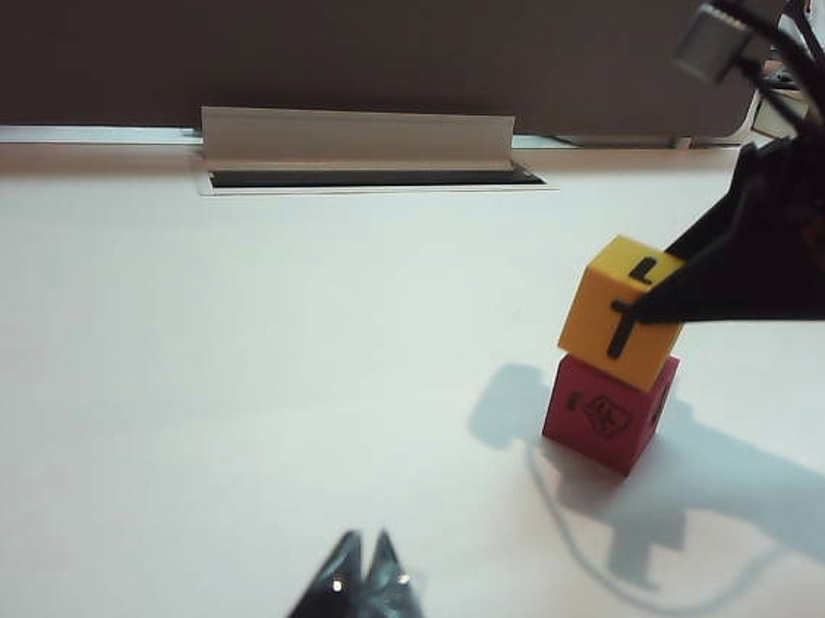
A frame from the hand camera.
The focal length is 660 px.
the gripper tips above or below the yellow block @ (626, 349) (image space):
below
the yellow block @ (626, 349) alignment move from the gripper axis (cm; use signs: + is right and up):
[10.2, -10.3]
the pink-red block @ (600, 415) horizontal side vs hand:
right
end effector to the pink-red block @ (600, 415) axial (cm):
20.9
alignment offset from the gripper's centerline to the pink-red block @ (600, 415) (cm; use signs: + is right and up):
[9.5, -14.5]
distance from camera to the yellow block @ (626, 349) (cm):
32.5
